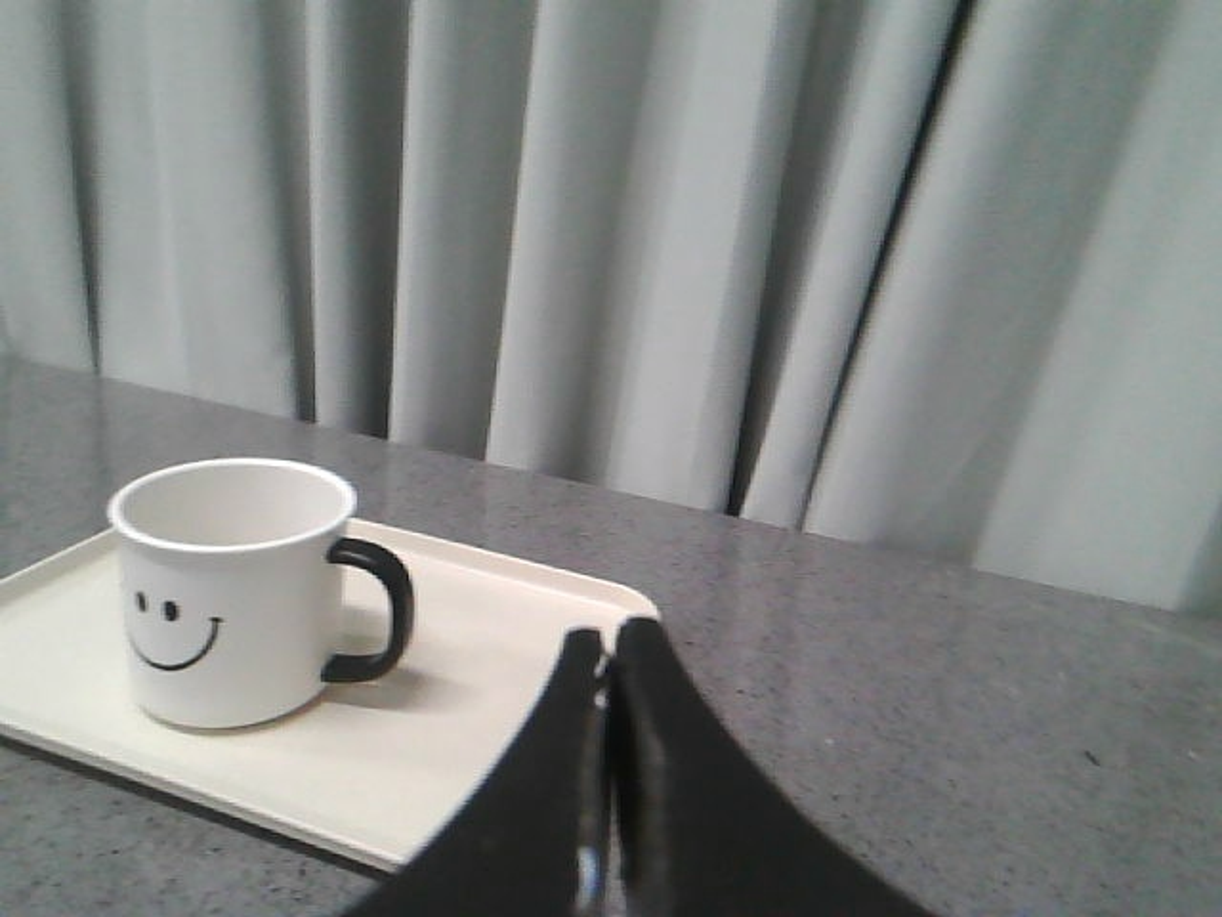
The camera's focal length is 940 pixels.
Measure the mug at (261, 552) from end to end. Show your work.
Real size ~ 11.9 cm
Opposite edges: (248, 458), (284, 717)
Apparent size = sqrt((284 - 248)**2 + (717 - 458)**2) = 261 px
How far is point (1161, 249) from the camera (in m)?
0.55
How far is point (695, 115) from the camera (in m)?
0.59
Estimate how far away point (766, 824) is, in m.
0.07
